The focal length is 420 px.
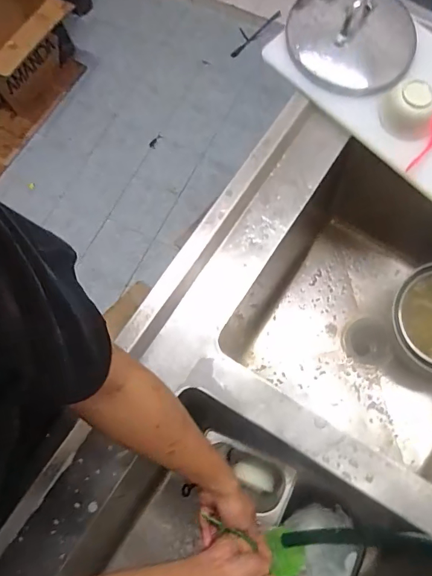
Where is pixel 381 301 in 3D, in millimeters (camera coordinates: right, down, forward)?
(394, 37, 948)

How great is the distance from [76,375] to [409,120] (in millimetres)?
636

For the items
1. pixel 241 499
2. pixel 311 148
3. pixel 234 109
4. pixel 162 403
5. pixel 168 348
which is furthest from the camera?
pixel 234 109

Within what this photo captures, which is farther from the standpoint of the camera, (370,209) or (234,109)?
(234,109)

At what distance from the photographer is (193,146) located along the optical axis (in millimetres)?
1851

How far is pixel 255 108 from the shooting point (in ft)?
6.084

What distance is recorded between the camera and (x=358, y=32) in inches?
29.53

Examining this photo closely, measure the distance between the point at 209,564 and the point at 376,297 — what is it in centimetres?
67.2

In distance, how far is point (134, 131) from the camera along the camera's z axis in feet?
6.252

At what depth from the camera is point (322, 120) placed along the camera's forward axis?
2.419ft

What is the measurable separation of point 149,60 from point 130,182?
60.9cm

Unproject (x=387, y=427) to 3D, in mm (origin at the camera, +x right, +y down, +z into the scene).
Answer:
(375, 306, 846)

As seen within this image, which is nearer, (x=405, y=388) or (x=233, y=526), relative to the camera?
(x=233, y=526)

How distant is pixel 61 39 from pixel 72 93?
196mm

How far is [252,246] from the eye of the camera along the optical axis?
0.677 m

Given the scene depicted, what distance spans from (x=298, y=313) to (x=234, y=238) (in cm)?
33.9

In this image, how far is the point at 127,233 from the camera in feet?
5.653

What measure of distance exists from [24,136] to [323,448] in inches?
71.93

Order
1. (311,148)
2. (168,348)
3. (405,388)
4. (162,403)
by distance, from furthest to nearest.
(405,388)
(311,148)
(168,348)
(162,403)

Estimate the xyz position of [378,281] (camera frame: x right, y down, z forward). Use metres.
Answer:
(0.390, -0.010, 0.965)

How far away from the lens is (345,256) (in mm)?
979

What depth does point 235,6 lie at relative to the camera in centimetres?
201.4

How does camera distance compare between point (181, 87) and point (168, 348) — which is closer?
point (168, 348)
